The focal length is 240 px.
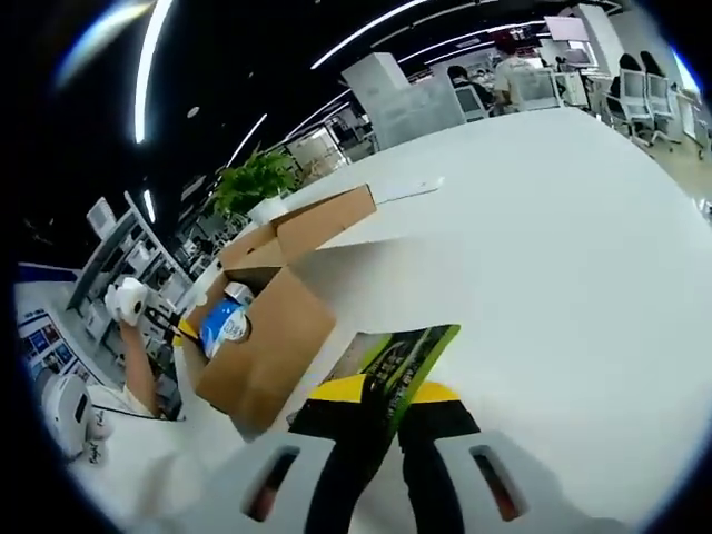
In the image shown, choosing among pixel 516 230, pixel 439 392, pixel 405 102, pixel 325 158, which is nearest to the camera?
pixel 439 392

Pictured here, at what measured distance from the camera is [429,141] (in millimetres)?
731

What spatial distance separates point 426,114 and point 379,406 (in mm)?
1092

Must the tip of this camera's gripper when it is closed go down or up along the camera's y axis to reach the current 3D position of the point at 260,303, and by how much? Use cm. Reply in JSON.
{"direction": "up", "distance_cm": 2.7}

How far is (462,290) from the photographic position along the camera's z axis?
20.7 cm

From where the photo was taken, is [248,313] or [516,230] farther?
[516,230]

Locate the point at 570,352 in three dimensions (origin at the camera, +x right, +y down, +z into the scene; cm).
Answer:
(13.3, 5.6, 11.2)

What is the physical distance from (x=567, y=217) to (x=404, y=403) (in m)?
0.257

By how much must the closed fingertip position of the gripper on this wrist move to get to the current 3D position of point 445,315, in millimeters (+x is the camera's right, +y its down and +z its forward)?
(49, -17, 69)

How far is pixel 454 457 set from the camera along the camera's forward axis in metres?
0.048

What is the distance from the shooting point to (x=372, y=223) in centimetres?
42.2

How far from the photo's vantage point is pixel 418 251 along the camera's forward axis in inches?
11.20

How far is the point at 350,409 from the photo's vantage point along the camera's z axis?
3.06 inches

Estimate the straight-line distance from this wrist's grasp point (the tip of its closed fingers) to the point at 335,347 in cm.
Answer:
12.0

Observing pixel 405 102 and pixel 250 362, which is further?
pixel 405 102

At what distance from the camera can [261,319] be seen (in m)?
0.191

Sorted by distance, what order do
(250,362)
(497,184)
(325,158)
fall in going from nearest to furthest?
(250,362) < (497,184) < (325,158)

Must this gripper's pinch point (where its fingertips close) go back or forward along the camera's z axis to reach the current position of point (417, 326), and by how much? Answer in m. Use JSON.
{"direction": "forward", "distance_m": 0.076}

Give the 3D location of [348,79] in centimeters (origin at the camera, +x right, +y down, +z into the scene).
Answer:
(-65.2, -454.9, 413.6)

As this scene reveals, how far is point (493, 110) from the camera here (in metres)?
1.939

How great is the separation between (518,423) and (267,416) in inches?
8.69

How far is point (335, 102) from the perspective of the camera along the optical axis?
14.833 ft

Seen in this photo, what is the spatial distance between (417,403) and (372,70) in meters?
5.957

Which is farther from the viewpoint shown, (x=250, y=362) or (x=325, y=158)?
(x=325, y=158)

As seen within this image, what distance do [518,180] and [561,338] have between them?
26.4 cm

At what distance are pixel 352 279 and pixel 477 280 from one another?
0.167 m

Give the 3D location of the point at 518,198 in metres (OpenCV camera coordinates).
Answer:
(0.190, -0.097, 0.259)
